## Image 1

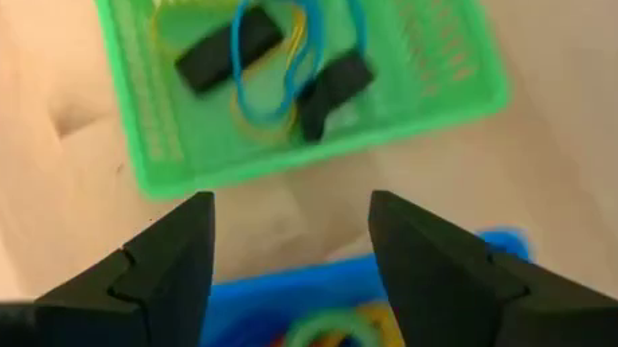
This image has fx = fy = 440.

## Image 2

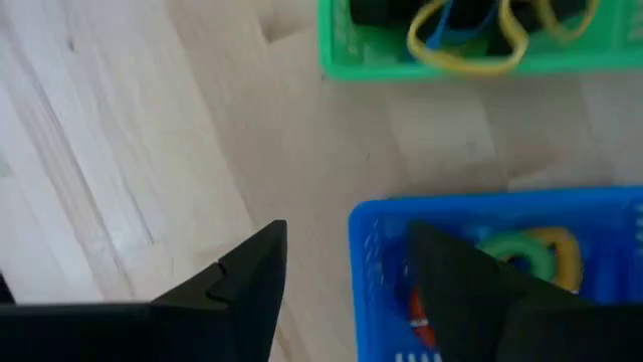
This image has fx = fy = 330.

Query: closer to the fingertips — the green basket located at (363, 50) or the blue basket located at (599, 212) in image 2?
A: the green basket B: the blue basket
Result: A
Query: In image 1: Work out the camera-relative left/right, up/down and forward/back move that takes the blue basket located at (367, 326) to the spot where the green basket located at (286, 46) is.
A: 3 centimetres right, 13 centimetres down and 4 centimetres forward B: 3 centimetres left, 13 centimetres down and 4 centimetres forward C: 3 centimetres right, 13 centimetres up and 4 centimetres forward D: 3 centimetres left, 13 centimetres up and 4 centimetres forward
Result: D
